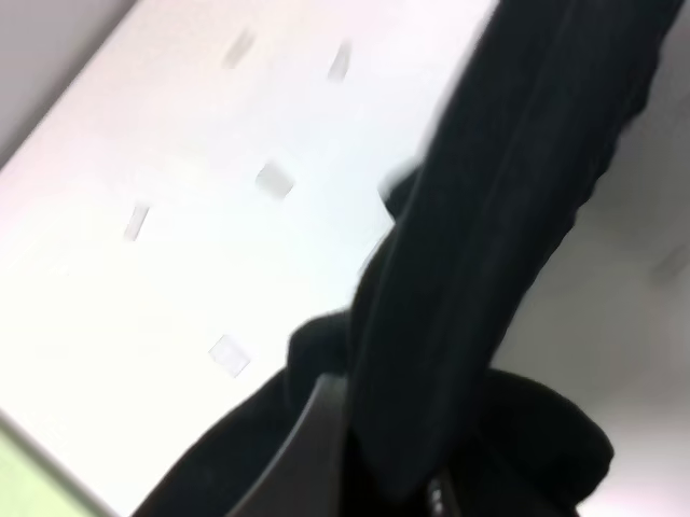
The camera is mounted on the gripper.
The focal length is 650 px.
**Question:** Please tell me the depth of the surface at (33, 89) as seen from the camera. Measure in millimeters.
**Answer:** approximately 527 mm

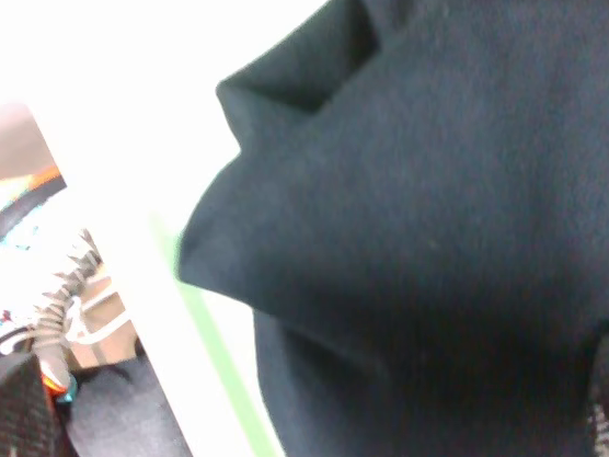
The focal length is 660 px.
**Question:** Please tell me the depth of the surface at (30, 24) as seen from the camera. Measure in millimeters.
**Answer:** approximately 248 mm

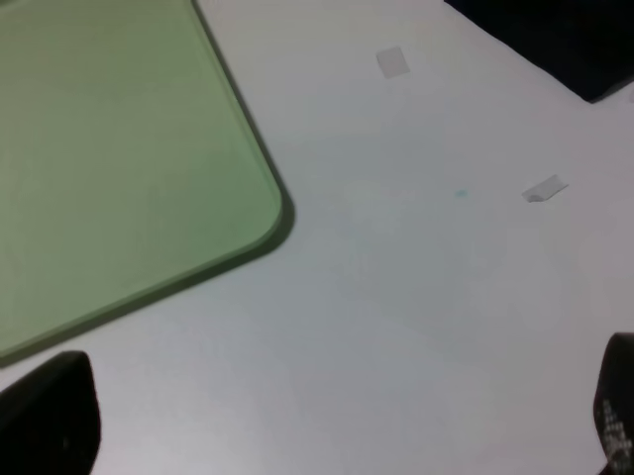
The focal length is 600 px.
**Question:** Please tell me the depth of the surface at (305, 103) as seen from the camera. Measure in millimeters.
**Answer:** approximately 474 mm

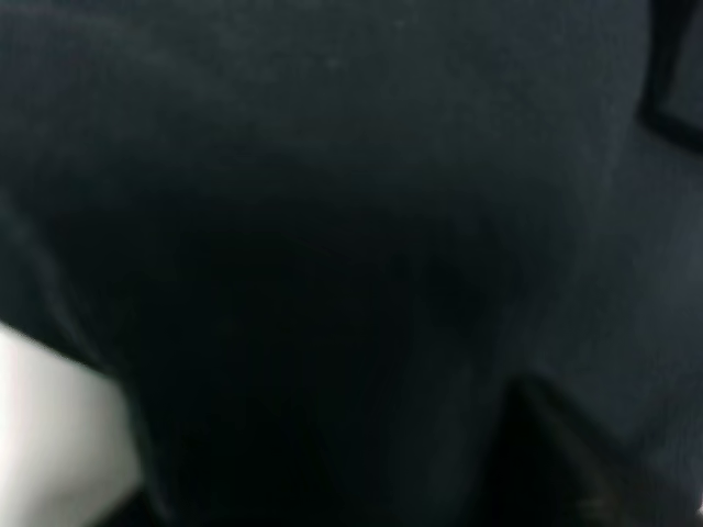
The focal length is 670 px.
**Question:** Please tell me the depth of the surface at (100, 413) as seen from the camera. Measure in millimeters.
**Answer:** approximately 103 mm

